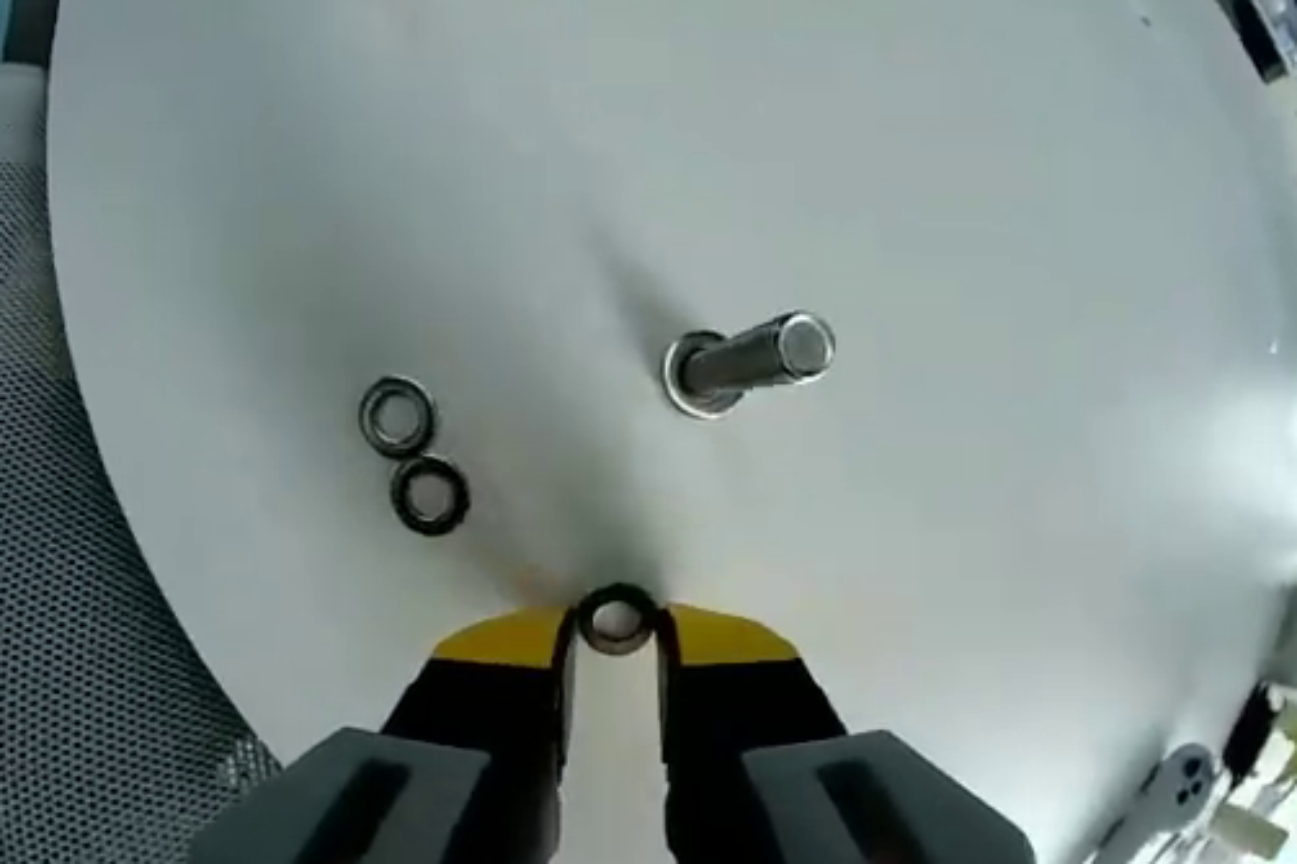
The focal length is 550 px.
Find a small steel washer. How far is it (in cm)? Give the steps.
Position in the image: (395, 388)
Edges: (397, 377), (397, 457)
Apparent span = 457 - 377 = 80 px
Actual span ≈ 1.9 cm
Depth = focal length · actual span / apparent span = 550 · 1.9 / 80 = 13.1 cm
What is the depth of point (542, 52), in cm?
13.1
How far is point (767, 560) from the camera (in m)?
0.124
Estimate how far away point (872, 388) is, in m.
0.128
